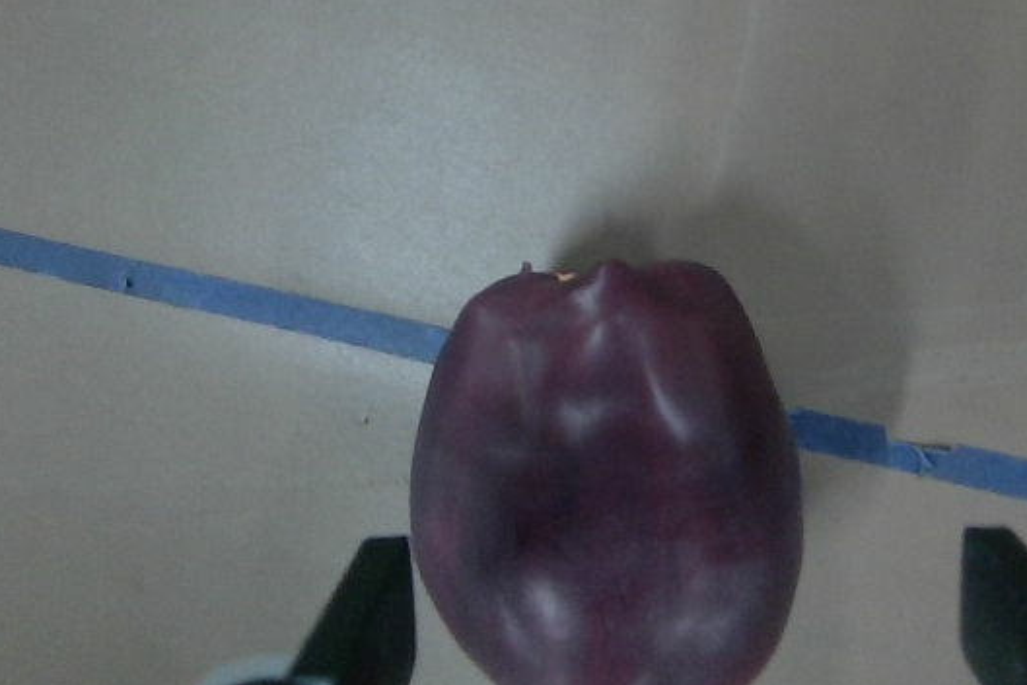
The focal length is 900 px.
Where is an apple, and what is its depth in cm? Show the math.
Location: (605, 493)
Edges: (411, 476), (800, 476)
Size in the image = 800 − 411 = 389 px
Actual size ≈ 7.3 cm
Depth = focal length × actual size / size in the image = 900 × 7.3 / 389 = 16.9 cm
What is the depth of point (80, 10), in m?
0.217
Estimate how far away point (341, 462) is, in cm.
23.2
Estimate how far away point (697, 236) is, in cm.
20.4
